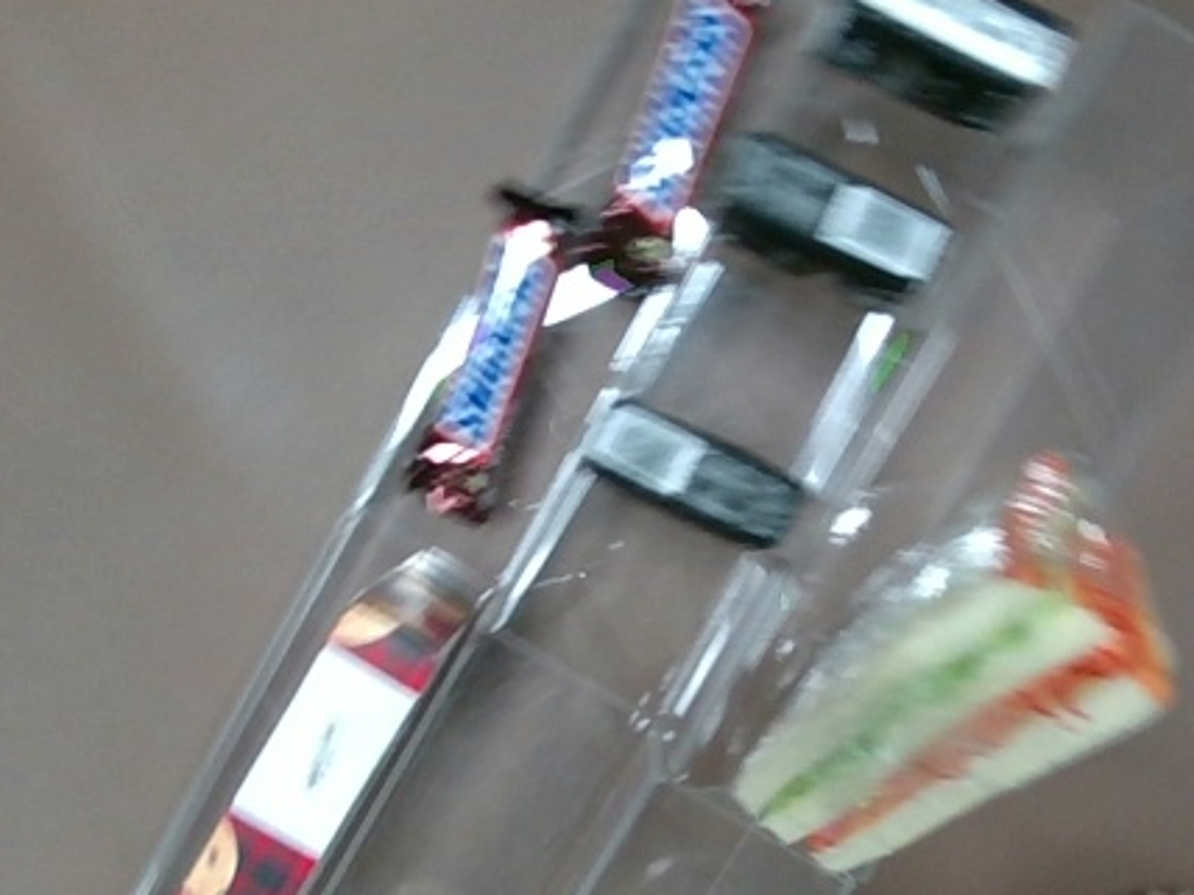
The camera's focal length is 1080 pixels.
depth from camera for the sandwich -> Roughly 0.27 meters.
Tell me the width of the sandwich in the real world. -> I'd put it at 0.07 meters.
